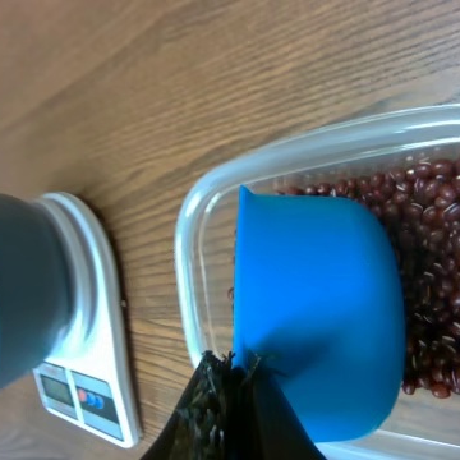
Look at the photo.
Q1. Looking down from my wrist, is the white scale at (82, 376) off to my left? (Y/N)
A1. Y

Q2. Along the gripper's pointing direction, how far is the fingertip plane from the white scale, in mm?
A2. 206 mm

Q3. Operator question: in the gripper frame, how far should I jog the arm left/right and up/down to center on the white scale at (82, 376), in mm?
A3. left 145 mm; down 201 mm

